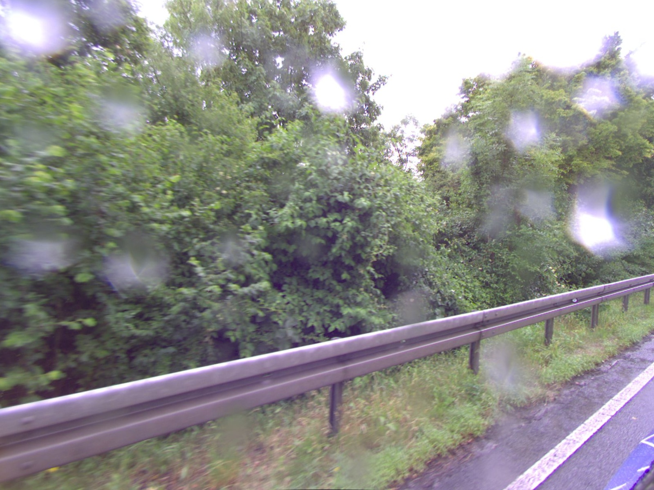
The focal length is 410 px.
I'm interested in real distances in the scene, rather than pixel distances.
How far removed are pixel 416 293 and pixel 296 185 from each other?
222 centimetres

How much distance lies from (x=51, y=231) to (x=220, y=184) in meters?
1.71

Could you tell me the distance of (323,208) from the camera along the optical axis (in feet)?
15.9

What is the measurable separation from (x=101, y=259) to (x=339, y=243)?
2.37 meters

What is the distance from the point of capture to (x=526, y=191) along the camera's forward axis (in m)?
8.71

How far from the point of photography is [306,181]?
4915 millimetres

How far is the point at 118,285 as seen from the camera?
3.50 meters

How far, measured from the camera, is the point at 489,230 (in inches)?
338

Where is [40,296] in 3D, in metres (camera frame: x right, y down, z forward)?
(-2.25, 0.39, 3.20)

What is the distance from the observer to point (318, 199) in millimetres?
4890

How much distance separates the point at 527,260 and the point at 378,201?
464 cm

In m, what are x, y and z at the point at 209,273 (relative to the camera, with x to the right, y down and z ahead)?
(-1.13, 0.27, 3.92)

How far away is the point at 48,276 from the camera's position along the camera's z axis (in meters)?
3.31

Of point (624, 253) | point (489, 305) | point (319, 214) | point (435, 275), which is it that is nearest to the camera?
point (319, 214)

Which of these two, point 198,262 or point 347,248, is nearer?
point 198,262

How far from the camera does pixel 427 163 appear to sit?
15619 mm

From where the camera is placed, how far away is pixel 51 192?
2.98 meters

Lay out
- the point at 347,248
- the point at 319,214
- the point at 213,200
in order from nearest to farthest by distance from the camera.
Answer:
the point at 213,200 → the point at 347,248 → the point at 319,214

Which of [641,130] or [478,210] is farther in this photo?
[641,130]

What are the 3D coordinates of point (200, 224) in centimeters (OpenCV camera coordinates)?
(-130, -20, 415)

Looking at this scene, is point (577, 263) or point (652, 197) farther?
point (652, 197)

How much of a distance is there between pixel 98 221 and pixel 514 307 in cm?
734

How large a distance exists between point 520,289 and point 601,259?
532cm
